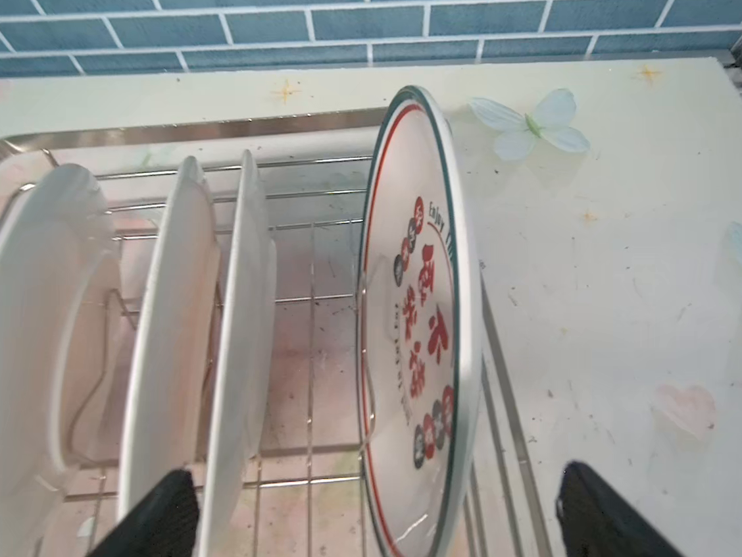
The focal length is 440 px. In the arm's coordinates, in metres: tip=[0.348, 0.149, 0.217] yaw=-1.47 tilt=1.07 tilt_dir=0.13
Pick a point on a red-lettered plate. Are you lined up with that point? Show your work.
Red-lettered plate: at (412, 313)
Going straight down, the gripper lands at: (384, 527)
Offset right in the image ≈ 0.018 m
Offset up in the image ≈ 0.087 m
Image right, in the arm's axes = (cos(yaw), sin(yaw)) = (cos(-1.47), sin(-1.47)) = (0.101, -0.995)
Image up, in the arm's axes = (-sin(yaw), cos(yaw)) = (0.995, 0.101)
Move = offset right × image right + offset up × image up = 0.018 × (0.101, -0.995) + 0.087 × (0.995, 0.101) = (0.088, -0.009) m
Goal = tip + move = (0.348, 0.149) + (0.088, -0.009) = (0.436, 0.140) m
Distance to move = √(0.088² + (-0.009)²) = 0.088 m
Lined up (within 0.02 m)? 0.088 ≥ 0.02, so no
